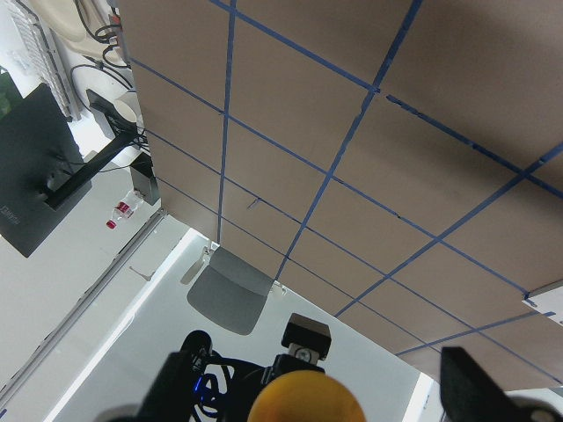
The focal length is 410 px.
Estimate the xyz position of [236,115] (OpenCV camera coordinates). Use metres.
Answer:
(-0.093, -0.188, 0.806)

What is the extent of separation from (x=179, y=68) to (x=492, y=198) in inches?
23.55

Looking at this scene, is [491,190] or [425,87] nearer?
[425,87]

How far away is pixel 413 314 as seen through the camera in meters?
1.081

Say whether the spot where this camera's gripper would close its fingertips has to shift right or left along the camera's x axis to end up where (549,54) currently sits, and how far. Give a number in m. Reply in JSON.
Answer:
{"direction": "right", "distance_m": 0.272}

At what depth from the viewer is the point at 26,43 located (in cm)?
112.2

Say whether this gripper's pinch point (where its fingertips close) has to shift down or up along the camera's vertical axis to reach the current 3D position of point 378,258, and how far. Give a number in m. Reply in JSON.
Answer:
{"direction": "down", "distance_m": 0.054}

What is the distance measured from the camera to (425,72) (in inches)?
20.68

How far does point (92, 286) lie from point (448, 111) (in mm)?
1209

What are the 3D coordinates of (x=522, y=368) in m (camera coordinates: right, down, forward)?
(0.591, 0.389, 1.003)

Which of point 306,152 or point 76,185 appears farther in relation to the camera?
point 76,185

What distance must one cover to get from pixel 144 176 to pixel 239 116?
0.681 m

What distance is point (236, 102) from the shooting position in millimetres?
773

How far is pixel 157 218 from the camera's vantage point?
58.31 inches

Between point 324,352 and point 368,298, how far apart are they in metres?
0.953

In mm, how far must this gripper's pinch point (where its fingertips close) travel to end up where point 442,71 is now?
461

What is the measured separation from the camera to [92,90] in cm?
120.4

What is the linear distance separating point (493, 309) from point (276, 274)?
0.696 meters

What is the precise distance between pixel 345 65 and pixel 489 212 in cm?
32.9

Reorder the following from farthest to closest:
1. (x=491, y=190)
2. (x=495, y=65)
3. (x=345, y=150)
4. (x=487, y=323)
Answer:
(x=487, y=323), (x=345, y=150), (x=491, y=190), (x=495, y=65)

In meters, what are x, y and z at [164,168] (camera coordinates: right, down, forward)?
(-0.345, -0.124, 1.184)

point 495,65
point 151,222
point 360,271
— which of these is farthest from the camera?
point 151,222

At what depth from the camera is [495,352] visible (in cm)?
101.1

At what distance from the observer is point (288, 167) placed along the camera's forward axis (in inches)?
33.66

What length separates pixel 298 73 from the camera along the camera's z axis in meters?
0.637

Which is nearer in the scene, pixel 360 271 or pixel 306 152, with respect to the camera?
pixel 306 152

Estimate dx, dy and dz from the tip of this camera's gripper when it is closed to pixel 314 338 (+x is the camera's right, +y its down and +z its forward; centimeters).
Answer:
(0.7, 1.9, 8.5)
